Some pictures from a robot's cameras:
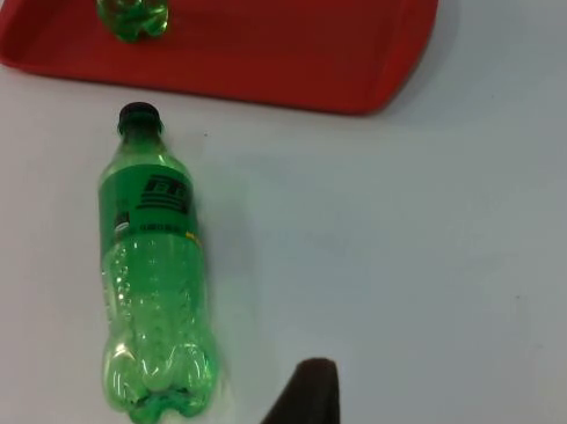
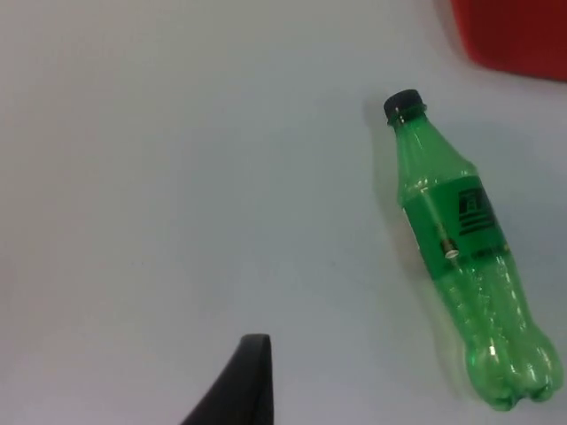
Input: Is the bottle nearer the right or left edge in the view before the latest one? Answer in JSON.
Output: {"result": "left"}
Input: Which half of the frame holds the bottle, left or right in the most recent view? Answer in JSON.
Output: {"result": "right"}
